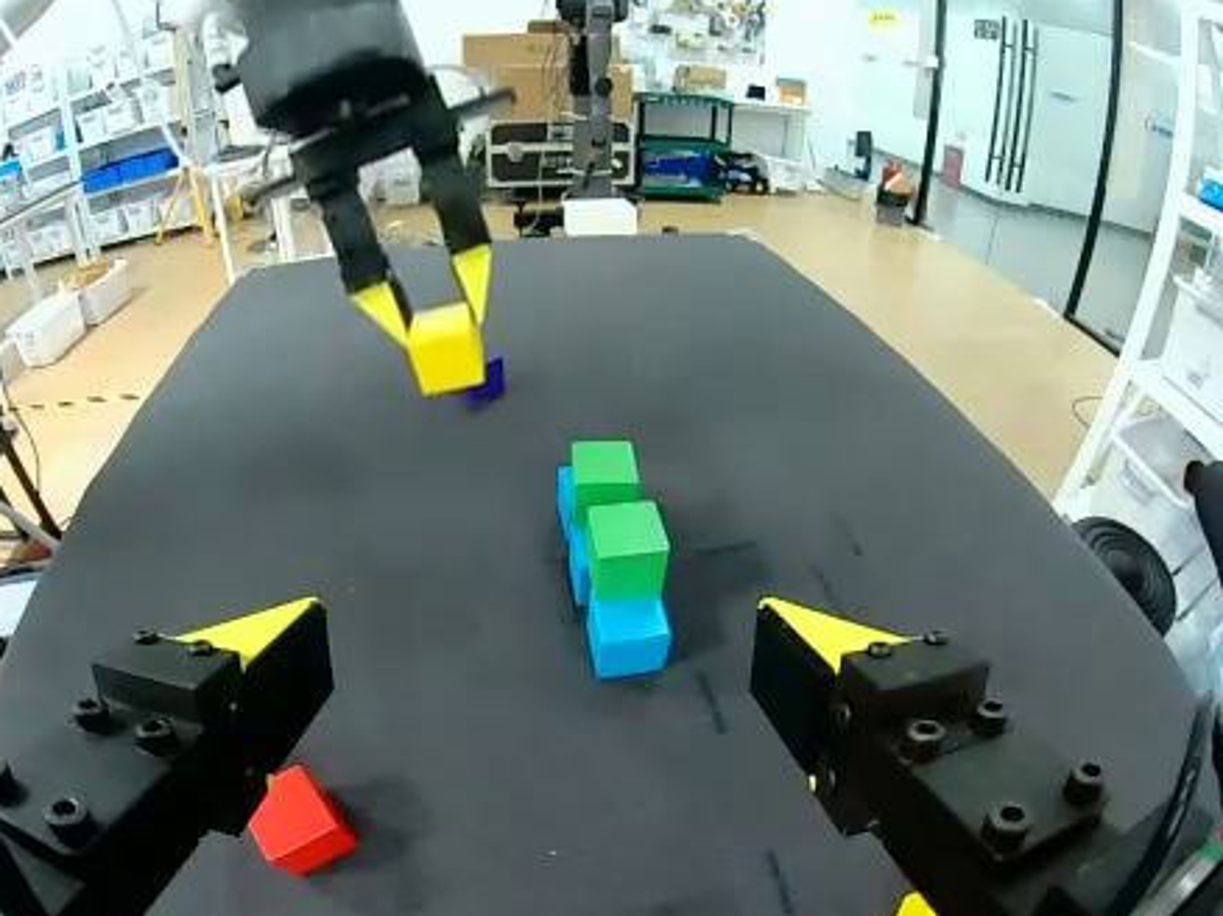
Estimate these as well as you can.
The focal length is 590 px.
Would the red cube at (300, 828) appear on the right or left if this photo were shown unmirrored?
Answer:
Left.
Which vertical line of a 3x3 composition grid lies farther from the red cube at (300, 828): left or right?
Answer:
Right.
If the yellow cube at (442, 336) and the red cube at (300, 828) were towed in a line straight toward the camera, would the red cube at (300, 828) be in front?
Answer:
Yes.
